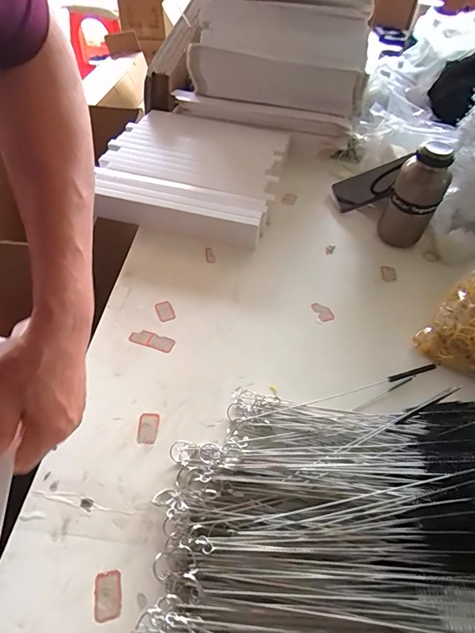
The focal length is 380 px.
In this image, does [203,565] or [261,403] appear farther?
[261,403]

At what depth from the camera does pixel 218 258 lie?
62.9 centimetres

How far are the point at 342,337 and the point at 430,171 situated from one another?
27.0cm

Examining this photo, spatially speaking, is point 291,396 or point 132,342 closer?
point 291,396

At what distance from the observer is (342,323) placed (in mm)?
548

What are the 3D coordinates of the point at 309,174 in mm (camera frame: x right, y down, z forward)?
(149, -293, 785)

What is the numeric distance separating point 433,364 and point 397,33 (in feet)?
3.539

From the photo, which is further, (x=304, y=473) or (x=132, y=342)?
(x=132, y=342)

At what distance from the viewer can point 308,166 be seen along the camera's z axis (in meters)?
0.791

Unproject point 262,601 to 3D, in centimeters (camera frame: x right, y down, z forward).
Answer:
(2.1, 24.3, 32.5)

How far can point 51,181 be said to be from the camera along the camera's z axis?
0.298 metres

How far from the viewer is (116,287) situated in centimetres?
56.9

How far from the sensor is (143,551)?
367 millimetres

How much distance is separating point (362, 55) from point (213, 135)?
45.2 centimetres

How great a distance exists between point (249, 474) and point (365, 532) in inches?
4.64

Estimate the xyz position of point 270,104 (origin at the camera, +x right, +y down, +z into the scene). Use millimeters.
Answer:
(68, -442, 794)

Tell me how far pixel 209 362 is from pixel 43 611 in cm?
29.0

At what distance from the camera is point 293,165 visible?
0.784 meters

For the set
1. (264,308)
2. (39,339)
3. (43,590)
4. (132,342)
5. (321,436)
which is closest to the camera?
(39,339)

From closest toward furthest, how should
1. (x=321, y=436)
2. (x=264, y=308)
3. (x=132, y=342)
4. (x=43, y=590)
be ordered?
(x=43, y=590) < (x=321, y=436) < (x=132, y=342) < (x=264, y=308)

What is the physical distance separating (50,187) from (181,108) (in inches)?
24.07

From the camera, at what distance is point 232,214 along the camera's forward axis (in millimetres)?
621

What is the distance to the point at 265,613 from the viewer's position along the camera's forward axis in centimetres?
32.0
